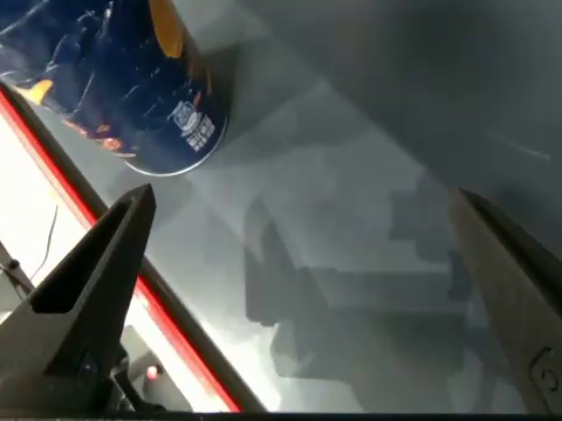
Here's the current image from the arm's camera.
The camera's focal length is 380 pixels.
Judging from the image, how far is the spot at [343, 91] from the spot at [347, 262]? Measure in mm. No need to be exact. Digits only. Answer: 101
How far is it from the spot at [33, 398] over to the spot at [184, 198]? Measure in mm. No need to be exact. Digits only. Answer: 168
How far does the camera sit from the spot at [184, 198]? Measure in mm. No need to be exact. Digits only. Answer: 223
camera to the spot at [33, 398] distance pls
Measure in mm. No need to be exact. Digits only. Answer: 60
